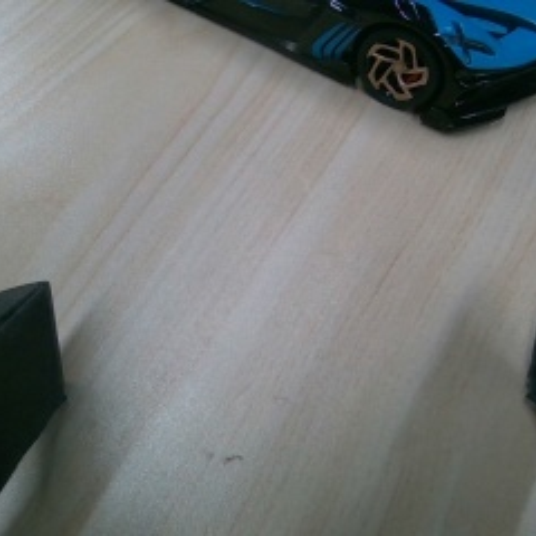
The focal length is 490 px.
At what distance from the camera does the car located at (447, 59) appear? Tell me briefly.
In camera coordinates, the car located at (447, 59) has a depth of 11 cm.
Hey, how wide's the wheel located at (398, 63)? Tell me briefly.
Edge to edge, the wheel located at (398, 63) spans 2 cm.
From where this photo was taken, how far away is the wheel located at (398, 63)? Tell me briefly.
The range from the camera to the wheel located at (398, 63) is 12 cm.
